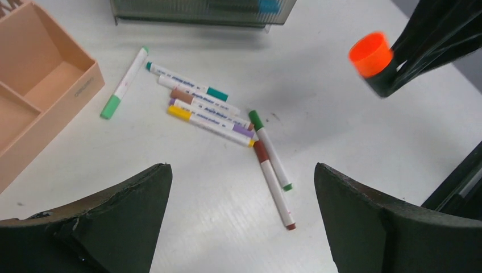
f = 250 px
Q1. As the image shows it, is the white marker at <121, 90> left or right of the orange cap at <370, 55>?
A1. left

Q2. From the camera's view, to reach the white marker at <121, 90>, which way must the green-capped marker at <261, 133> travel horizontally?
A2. left

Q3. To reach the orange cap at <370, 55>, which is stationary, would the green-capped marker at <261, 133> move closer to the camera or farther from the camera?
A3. closer

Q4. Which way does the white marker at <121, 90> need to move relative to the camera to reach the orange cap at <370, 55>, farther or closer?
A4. closer

